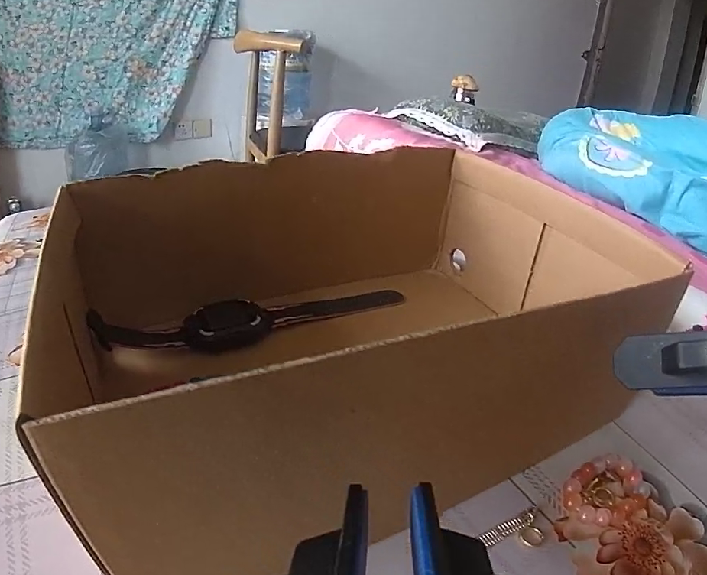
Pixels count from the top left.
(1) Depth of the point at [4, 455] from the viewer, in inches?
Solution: 7.8
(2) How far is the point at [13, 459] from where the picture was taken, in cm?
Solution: 19.8
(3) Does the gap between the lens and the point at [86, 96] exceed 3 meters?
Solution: no
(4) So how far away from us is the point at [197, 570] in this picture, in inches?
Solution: 5.0
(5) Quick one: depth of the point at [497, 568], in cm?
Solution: 17.3
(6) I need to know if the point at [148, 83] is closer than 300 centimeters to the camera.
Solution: yes
